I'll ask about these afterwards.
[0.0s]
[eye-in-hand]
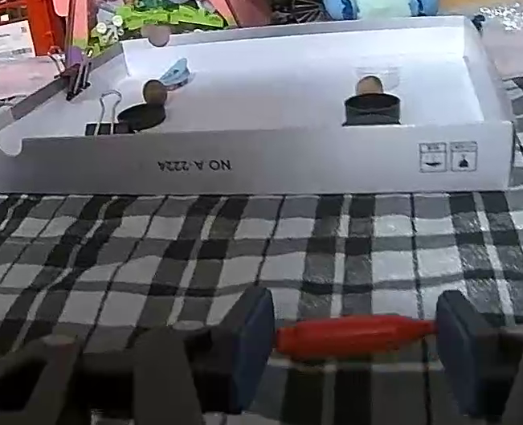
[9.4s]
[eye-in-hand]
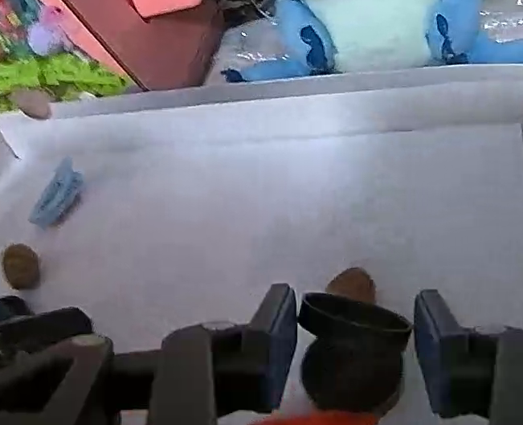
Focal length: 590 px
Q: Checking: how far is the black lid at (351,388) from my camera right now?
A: approx. 17.3 cm
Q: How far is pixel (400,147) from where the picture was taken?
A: approx. 25.7 cm
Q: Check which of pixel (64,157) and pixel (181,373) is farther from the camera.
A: pixel (64,157)
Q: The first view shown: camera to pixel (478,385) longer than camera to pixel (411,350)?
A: nope
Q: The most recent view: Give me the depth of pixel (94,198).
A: approx. 29.1 cm
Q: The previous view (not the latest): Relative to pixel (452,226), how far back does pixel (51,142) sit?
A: approx. 5.9 cm
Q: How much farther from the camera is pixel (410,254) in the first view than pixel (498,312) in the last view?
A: 3.9 cm
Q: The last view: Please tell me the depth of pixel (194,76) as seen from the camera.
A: approx. 33.6 cm
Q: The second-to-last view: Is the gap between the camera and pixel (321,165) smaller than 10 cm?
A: nope
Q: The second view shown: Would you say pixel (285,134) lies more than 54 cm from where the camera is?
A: nope
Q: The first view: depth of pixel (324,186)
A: approx. 27.9 cm
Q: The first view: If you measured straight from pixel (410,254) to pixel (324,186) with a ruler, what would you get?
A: approx. 6.2 cm
